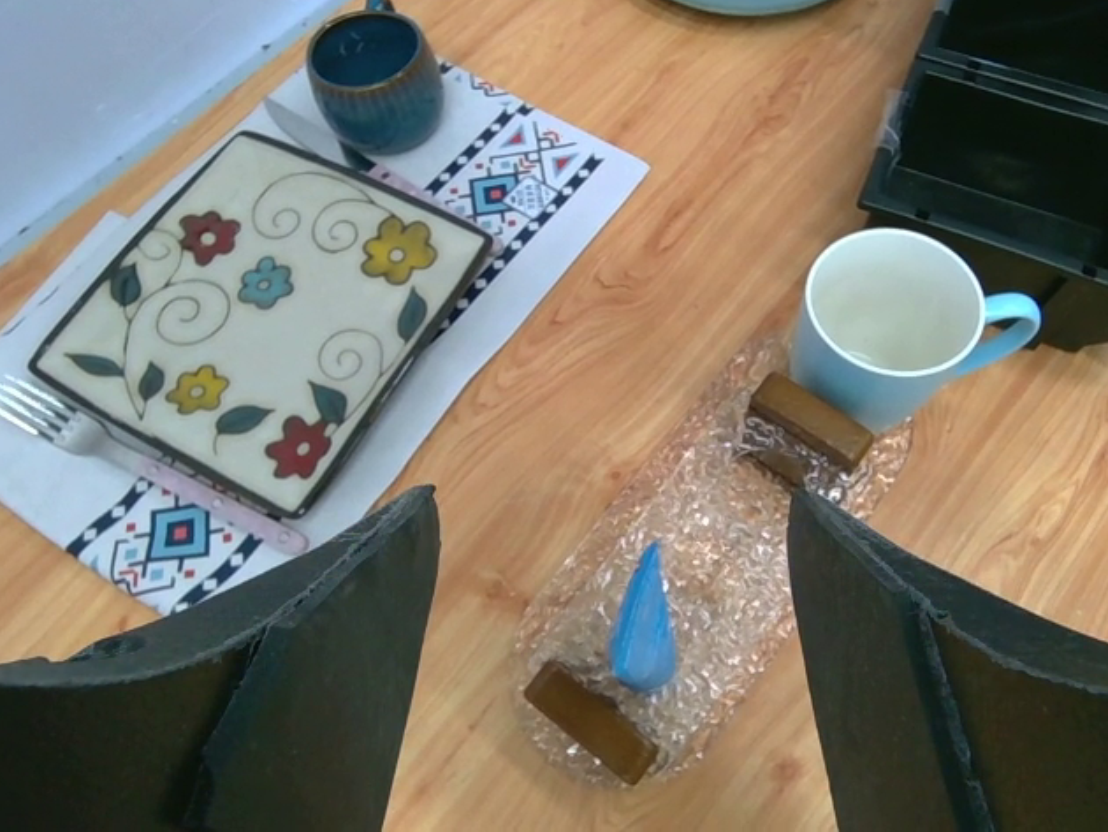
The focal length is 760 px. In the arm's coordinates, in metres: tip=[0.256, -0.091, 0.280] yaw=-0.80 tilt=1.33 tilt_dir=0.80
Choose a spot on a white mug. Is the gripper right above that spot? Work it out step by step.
White mug: at (897, 312)
Spot straight below the gripper: (639, 615)
Error right in the image ≈ 0.133 m
Error up in the image ≈ 0.176 m
Image right, in the arm's axes = (cos(yaw), sin(yaw)) = (cos(-0.80), sin(-0.80)) = (0.697, -0.717)
Image up, in the arm's axes = (-sin(yaw), cos(yaw)) = (0.717, 0.697)
Move = error right * image right + error up * image up = 0.133 * (0.697, -0.717) + 0.176 * (0.717, 0.697) = (0.219, 0.027) m
Goal = tip + move = (0.256, -0.091) + (0.219, 0.027) = (0.475, -0.064) m
Distance to move = sqrt(0.219^2 + 0.027^2) = 0.221 m
Lined up (within 0.02 m)? 0.221 >= 0.02, so no
